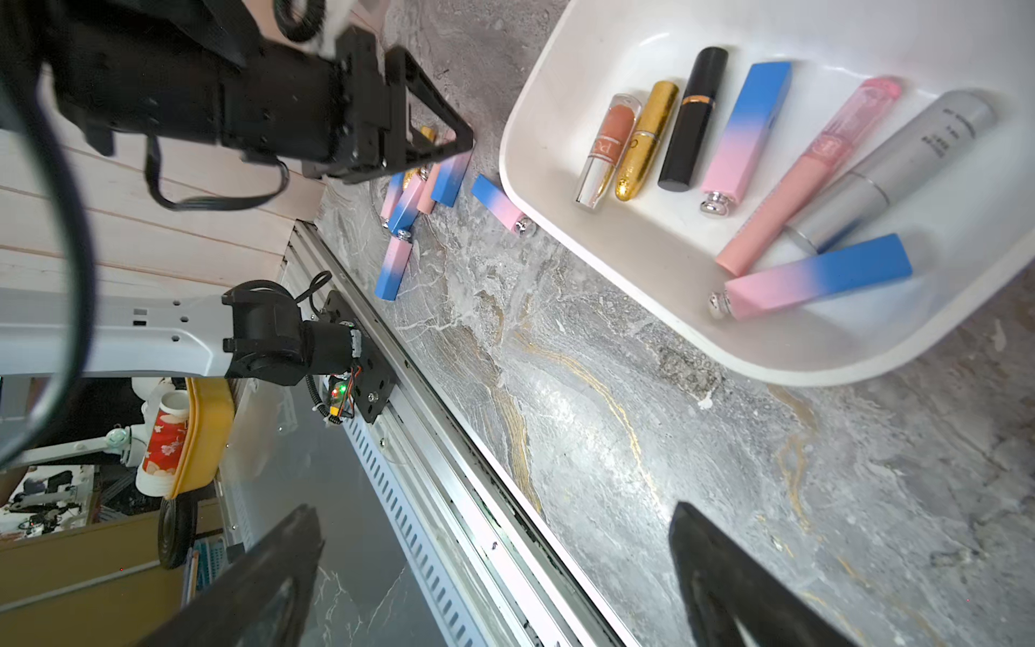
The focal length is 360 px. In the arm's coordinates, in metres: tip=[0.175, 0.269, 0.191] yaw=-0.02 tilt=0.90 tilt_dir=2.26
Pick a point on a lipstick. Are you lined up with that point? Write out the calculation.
Lipstick: at (709, 66)
Spot straight below the gripper: (681, 446)
Gap right in the image ≈ 0.039 m
Gap up in the image ≈ 0.221 m
Image right, in the arm's axes = (cos(yaw), sin(yaw)) = (cos(-0.02), sin(-0.02)) = (1.000, -0.020)
Image up, in the arm's axes = (-sin(yaw), cos(yaw)) = (0.020, 1.000)
Move = gap right * image right + gap up * image up = 0.039 * (1.000, -0.020) + 0.221 * (0.020, 1.000) = (0.043, 0.220) m
Goal = tip + move = (0.175, 0.269) + (0.043, 0.220) = (0.218, 0.489) m
Length of the move = sqrt(0.043^2 + 0.220^2) = 0.224 m
Lined up (within 0.02 m)? 0.224 >= 0.02, so no
